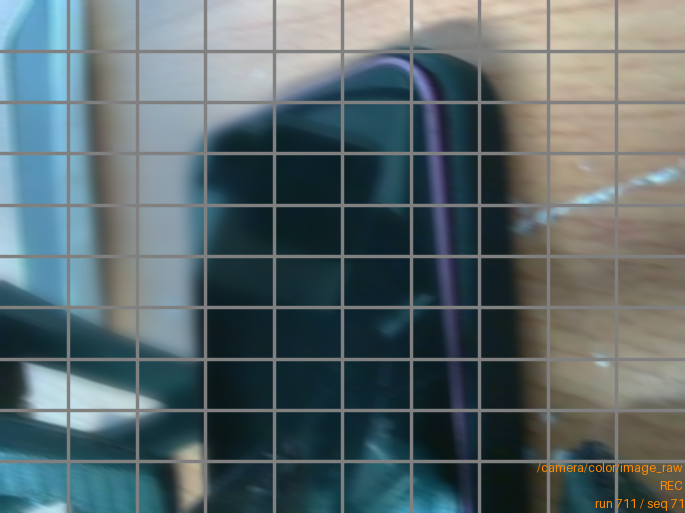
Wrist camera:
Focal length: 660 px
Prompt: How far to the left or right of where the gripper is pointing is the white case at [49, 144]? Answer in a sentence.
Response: I need to move sideways to line up with the white case at [49, 144], and the move is 15.1 centimetres left.

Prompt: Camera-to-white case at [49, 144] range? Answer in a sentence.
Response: The range from the camera to the white case at [49, 144] is 24.9 centimetres.

